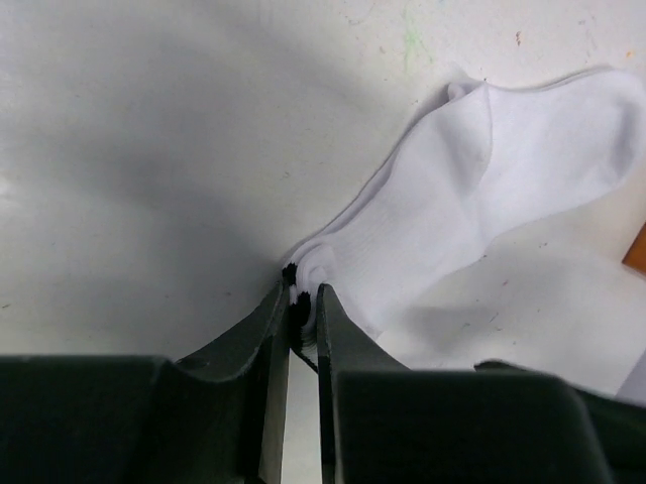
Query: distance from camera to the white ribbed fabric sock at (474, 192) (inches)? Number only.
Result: 7.6
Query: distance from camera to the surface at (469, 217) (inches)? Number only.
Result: 7.8
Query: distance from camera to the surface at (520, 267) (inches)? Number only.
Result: 10.3
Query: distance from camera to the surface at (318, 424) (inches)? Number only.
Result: 8.3
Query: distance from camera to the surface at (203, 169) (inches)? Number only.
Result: 4.8
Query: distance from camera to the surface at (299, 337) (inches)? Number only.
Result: 5.9
